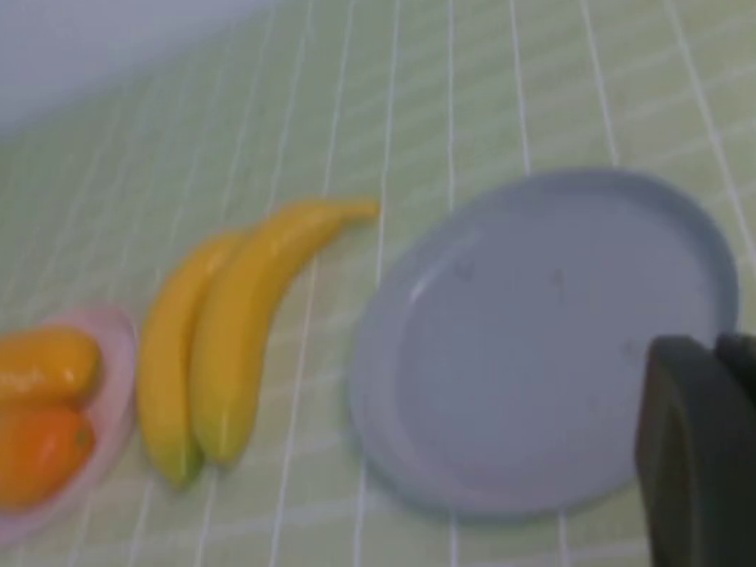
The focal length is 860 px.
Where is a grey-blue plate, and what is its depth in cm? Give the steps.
Location: (541, 338)
Edges: (418, 506), (648, 177)
Apparent size = sqrt((648 - 418)**2 + (506 - 177)**2) = 401 px
Real size ~ 19.2 cm
Depth = focal length * real size / apparent size = 860 * 19.2 / 401 = 41.2 cm
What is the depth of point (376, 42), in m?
0.698
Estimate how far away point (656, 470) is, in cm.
11.2
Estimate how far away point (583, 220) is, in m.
0.448
